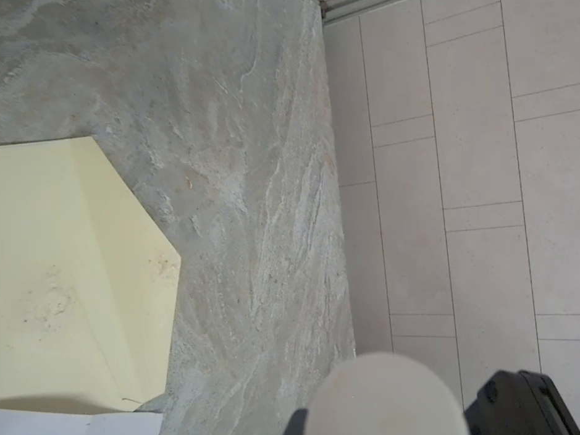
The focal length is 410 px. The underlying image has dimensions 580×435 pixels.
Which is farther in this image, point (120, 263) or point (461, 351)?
point (461, 351)

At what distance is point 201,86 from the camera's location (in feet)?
1.607

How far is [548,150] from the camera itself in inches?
23.70

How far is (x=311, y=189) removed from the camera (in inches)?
26.16

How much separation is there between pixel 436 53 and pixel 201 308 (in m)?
0.552

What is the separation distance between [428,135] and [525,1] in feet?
0.831

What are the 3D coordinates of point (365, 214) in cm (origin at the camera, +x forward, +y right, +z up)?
(79.4, 15.0, 0.5)

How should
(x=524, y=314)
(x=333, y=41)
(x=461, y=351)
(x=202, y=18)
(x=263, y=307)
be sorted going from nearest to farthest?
(x=202, y=18) < (x=263, y=307) < (x=524, y=314) < (x=461, y=351) < (x=333, y=41)

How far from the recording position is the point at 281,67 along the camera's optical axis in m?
0.623

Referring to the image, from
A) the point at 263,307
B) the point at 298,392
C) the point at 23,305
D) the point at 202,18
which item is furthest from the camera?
the point at 298,392

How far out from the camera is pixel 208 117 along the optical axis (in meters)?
0.492

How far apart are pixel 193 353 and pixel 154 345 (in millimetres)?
56

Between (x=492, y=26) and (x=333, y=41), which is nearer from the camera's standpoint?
(x=492, y=26)

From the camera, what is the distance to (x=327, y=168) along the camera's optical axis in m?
0.712

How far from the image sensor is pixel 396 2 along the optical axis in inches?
28.58

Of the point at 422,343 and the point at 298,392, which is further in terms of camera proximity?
the point at 422,343

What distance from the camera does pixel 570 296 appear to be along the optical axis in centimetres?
60.0

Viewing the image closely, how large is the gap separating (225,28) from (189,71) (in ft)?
0.304

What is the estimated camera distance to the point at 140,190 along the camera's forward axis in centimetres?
41.7

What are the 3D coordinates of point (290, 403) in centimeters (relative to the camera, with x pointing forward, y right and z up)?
(57.5, 0.5, -23.4)

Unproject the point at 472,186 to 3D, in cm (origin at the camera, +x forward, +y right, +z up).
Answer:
(67.5, 31.7, 4.8)

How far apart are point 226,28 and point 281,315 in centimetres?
35.6

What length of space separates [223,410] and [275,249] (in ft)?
0.627
